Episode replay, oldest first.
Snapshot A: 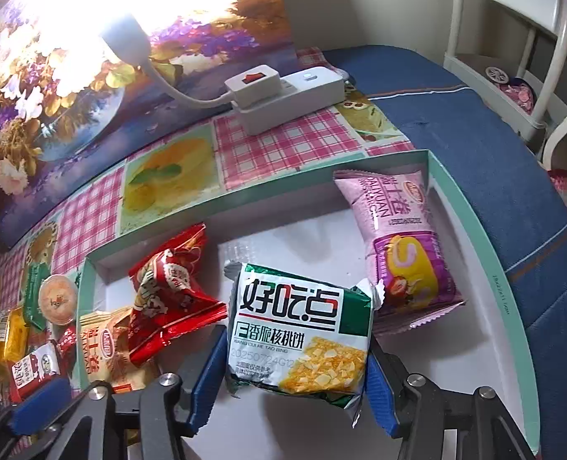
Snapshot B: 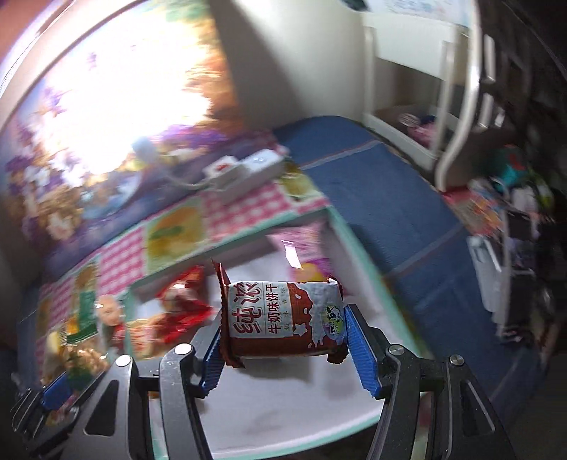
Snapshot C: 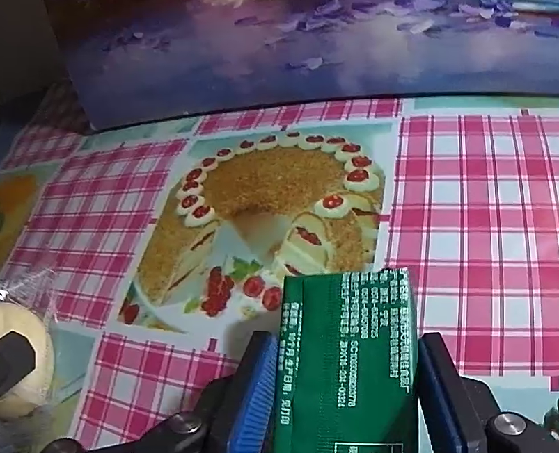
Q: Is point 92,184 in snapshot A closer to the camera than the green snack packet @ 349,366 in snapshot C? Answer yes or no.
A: No.
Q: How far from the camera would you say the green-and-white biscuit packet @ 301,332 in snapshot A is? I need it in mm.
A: 95 mm.
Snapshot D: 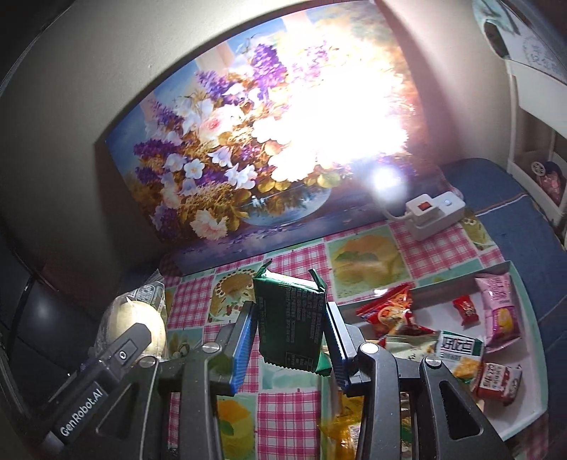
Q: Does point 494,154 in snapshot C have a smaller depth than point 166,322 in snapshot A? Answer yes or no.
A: No.
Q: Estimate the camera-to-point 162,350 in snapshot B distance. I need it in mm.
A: 185 mm.
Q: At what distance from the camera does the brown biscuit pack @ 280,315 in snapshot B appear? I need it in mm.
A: 99 mm.
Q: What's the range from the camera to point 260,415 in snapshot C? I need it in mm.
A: 95 mm.
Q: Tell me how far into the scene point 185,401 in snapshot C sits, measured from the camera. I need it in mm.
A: 151 mm.
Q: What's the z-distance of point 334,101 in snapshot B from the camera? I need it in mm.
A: 423 mm.
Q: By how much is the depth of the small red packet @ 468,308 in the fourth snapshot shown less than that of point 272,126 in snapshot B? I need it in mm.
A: 239 mm.
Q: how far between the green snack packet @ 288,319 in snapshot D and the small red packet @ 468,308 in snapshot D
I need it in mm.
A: 248 mm.
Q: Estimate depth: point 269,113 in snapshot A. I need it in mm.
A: 232 mm.
